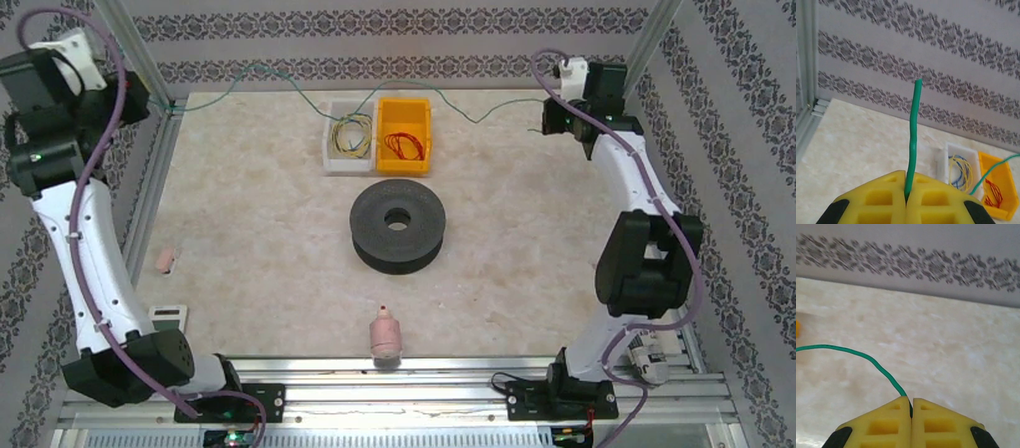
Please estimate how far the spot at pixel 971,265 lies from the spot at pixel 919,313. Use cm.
12.9cm.
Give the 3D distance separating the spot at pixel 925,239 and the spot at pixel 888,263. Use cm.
8.8cm.
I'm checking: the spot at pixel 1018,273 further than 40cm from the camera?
No.
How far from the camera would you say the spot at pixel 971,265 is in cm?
32.3cm.
